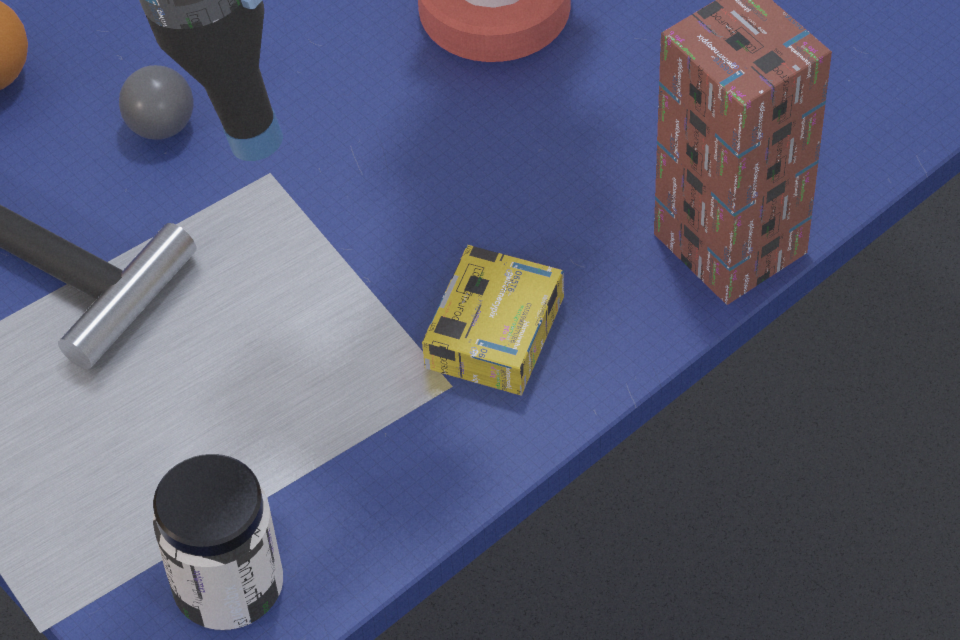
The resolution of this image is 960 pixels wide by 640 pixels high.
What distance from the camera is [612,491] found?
2.197 m

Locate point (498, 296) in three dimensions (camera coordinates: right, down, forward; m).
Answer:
(0.012, -0.015, 1.493)

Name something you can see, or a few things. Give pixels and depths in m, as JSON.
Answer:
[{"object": "box", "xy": [493, 319], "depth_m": 1.482}]

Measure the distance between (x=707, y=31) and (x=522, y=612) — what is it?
2.801 feet

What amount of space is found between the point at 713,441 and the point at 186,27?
1.111 metres

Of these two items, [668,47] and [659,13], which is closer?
[668,47]

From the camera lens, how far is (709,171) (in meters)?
1.440

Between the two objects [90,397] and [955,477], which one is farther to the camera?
[955,477]

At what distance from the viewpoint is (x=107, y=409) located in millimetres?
1490

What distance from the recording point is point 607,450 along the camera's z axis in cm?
148.8

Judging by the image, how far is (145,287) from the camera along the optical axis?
151.9 cm

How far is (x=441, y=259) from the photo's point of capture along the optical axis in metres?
1.550

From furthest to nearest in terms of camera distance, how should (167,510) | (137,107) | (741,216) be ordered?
(137,107), (741,216), (167,510)

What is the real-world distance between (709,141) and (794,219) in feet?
0.357

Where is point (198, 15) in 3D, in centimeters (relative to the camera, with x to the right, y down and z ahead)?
(-14.4, -15.5, 120.6)

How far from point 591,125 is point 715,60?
0.239 metres

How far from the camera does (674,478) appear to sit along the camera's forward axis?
220.3 centimetres

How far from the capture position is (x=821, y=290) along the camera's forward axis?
91.49 inches
